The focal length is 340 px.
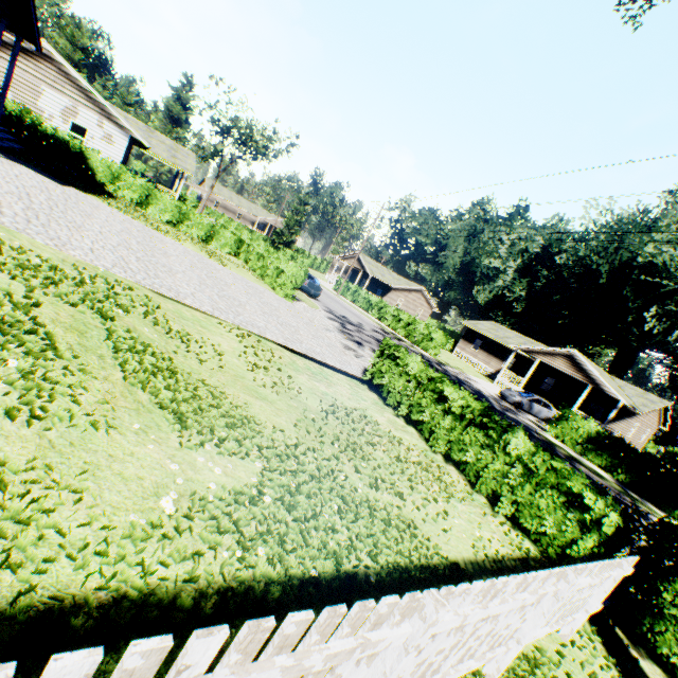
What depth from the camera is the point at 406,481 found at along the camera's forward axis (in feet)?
23.1

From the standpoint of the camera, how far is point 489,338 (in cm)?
4388

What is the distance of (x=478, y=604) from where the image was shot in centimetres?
241

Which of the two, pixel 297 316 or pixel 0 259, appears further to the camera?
pixel 297 316

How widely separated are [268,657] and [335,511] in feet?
10.6

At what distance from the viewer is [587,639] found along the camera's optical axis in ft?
17.5

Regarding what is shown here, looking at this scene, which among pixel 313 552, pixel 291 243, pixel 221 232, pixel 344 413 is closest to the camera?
pixel 313 552

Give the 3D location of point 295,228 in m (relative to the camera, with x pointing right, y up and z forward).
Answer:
(-7.83, 19.73, 60.41)

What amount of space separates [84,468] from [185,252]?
47.3 ft

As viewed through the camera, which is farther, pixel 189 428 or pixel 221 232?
pixel 221 232

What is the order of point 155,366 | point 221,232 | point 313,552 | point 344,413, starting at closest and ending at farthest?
point 313,552, point 155,366, point 344,413, point 221,232

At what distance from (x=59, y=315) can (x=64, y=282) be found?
1447 millimetres

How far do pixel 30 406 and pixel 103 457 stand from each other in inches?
28.5

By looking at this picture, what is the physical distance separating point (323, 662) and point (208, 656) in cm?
64

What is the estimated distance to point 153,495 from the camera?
3076 millimetres

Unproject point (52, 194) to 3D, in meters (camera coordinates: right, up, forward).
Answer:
(-9.32, 4.71, 11.03)

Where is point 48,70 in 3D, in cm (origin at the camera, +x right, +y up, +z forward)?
(-1752, 1618, 2042)

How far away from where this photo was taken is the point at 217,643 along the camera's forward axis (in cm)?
117

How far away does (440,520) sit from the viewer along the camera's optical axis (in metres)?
6.29

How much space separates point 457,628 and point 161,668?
1.95 metres

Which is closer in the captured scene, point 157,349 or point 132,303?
point 157,349

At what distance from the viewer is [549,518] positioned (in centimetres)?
702

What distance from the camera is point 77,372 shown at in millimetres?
3736
